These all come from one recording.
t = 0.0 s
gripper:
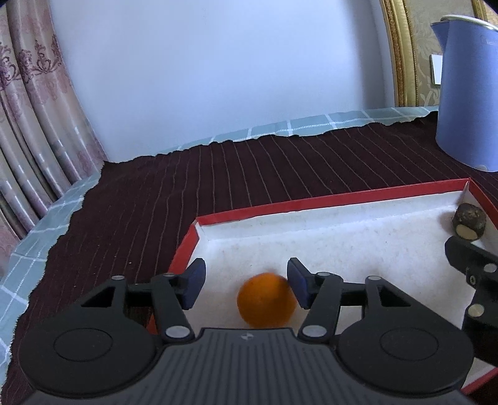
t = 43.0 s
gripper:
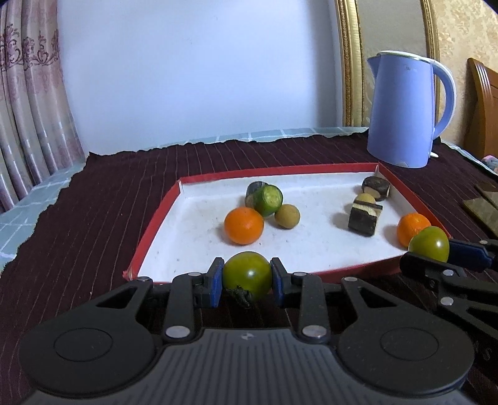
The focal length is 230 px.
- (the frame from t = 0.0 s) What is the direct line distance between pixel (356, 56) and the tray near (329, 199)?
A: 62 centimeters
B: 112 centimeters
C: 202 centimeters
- A
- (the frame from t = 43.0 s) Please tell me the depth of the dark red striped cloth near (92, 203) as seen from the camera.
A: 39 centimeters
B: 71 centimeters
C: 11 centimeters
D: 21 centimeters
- A
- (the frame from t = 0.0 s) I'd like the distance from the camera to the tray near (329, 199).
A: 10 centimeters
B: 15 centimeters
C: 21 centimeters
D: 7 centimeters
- C
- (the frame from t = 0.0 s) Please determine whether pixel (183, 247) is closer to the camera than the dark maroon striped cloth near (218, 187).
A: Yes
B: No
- A
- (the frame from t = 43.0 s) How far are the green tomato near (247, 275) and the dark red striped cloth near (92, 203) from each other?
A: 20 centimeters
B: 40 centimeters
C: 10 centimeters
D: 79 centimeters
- B
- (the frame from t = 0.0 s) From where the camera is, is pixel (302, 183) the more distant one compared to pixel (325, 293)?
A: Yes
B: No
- A
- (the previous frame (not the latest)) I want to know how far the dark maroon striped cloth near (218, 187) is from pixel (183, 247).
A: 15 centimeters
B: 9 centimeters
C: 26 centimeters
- A
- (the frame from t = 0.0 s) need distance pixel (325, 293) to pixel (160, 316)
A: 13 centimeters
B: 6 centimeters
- B
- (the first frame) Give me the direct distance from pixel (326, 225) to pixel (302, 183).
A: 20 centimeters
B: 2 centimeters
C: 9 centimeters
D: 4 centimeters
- C
